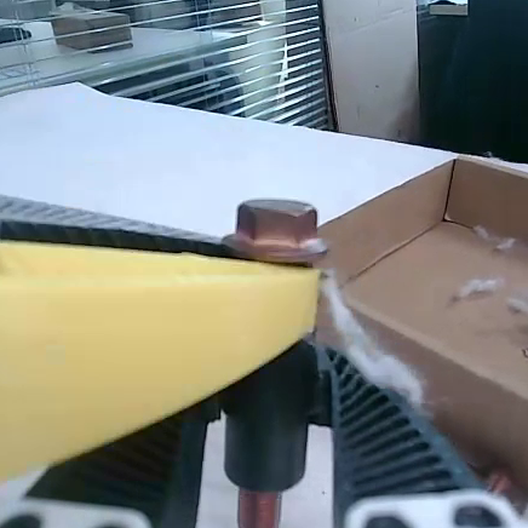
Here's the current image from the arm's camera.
> How distant is the cardboard box at pixel (400, 219) from the black sleeve at pixel (268, 431)? No need to be exact.
221 millimetres
> How far away does the cardboard box sit from the point where this was shot? No need to be exact.
319 millimetres
> How far off is the black sleeve from whoever took this picture? No need to be exact.
119 millimetres
> Ignore everything else; how wide is the copper bolt? No need to be exact.
18 millimetres
> In this picture, how far from the camera is the copper bolt? No need to be exact.
115 millimetres
